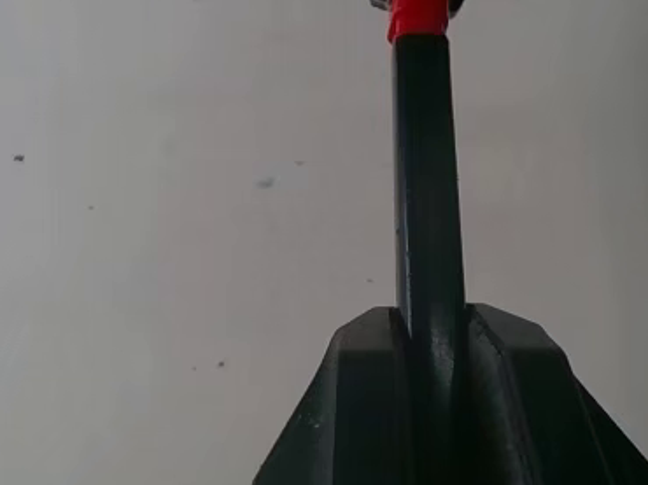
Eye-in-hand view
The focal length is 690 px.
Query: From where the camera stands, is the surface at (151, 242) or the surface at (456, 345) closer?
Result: The surface at (456, 345)
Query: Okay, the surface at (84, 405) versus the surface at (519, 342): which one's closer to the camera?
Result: The surface at (519, 342)
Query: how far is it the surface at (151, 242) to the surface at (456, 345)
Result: 0.112 metres
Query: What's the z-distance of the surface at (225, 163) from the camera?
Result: 0.188 metres
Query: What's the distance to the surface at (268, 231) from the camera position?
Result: 0.174 metres
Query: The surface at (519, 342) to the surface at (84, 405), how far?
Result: 0.115 metres
